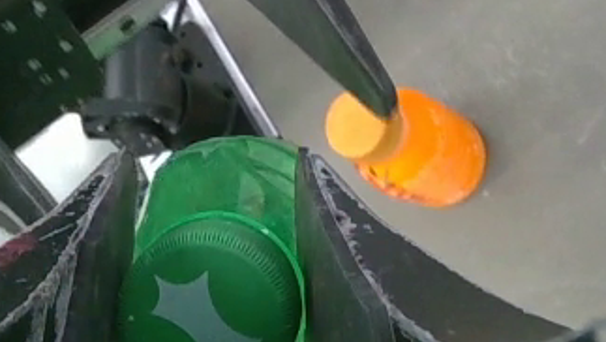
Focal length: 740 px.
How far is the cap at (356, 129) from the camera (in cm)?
40.5
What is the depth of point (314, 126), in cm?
56.2
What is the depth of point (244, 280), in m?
0.114
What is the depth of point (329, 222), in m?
0.105
